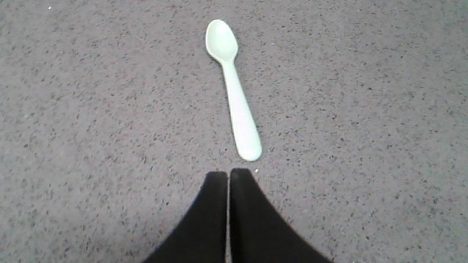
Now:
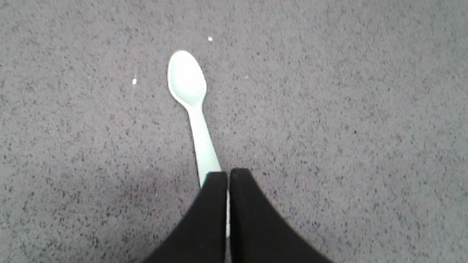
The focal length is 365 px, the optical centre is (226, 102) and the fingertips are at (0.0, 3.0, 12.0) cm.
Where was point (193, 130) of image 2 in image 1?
[226, 81]
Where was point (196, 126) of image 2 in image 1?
[229, 78]
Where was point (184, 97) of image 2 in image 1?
[218, 54]
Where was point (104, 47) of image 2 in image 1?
[154, 18]
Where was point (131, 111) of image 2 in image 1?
[174, 65]
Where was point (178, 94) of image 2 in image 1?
[214, 52]
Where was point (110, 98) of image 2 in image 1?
[158, 55]
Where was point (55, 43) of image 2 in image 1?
[116, 14]
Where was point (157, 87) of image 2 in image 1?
[196, 48]
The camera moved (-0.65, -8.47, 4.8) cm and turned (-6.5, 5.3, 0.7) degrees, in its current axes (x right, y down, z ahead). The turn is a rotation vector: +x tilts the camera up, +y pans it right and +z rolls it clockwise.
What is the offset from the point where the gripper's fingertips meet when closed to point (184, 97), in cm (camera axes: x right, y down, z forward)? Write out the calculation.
Same point in image 1: (218, 54)
Lens distortion: small
With the camera's turn undone = (218, 54) rotated by (6.5, -5.3, -0.7) degrees = (183, 11)
Shift in y = 11 - 97 = -86 px
Pixels from centre = 11 - 102 = -91 px
Depth = (focal length * move down - pixels from centre * move ahead) / shift = (365 * (-8.47) - (-91) * 4.8) / (-86) = (-3091.55 - (-436.8)) / (-86) = -2654.75 / (-86) = 30.9 cm
Right of the camera = (x - centre x) * depth / focal length = (184 - 226) * 30.9 / 365 = -3.6 cm
Down from the camera = (y - centre y) * depth / focal length = (97 - 102) * 30.9 / 365 = -0.4 cm
Offset = (right, down, depth) - fingertips = (-3.6, -0.4, 30.9) - (0.0, 3.0, 12.0) = (-3.6, -3.4, 18.9) cm
Between the fingers? no
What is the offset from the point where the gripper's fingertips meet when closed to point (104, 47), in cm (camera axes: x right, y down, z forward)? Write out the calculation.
Same point in image 1: (154, 18)
Lens distortion: small
With the camera's turn undone = (154, 18) rotated by (6.5, -5.3, -0.7) degrees = (114, -28)
Shift in y = -28 - 47 = -75 px
Pixels from centre = -28 - 102 = -130 px
Depth = (focal length * move down - pixels from centre * move ahead) / shift = (365 * (-8.47) - (-130) * 4.8) / (-75) = (-3091.55 - (-624)) / (-75) = -2467.55 / (-75) = 32.9 cm
Right of the camera = (x - centre x) * depth / focal length = (104 - 226) * 32.9 / 365 = -11.0 cm
Down from the camera = (y - centre y) * depth / focal length = (47 - 102) * 32.9 / 365 = -5.0 cm
Offset = (right, down, depth) - fingertips = (-11.0, -5.0, 32.9) - (0.0, 3.0, 12.0) = (-11.0, -8.0, 20.9) cm
Between the fingers? no
